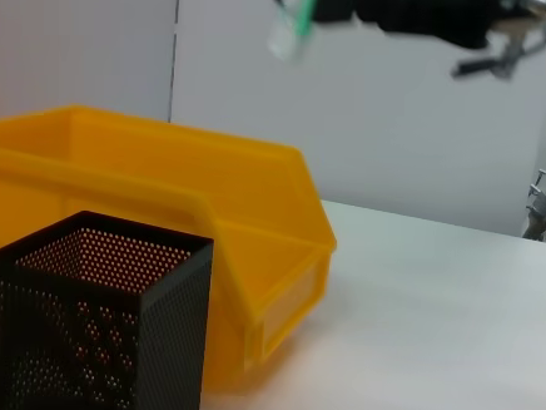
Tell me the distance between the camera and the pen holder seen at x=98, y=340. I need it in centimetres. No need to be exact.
Approx. 31 cm

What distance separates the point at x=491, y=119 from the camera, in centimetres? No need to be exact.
Approx. 79 cm

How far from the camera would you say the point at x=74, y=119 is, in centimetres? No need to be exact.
Approx. 56 cm

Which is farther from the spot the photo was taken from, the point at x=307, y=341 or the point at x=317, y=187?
The point at x=317, y=187

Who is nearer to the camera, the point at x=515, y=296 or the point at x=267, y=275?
The point at x=267, y=275

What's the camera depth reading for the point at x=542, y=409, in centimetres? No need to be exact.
Approx. 46 cm

